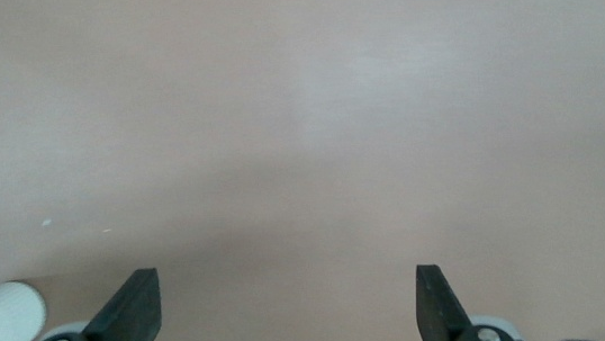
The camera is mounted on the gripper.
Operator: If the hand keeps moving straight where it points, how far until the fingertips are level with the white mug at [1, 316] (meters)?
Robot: 0.261 meters
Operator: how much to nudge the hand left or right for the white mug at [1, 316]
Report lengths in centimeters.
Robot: 31.0 centimeters to the left
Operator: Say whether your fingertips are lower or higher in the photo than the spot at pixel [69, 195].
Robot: lower
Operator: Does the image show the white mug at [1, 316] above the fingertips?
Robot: no
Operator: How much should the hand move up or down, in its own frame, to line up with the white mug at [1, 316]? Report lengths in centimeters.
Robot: 17.7 centimeters down
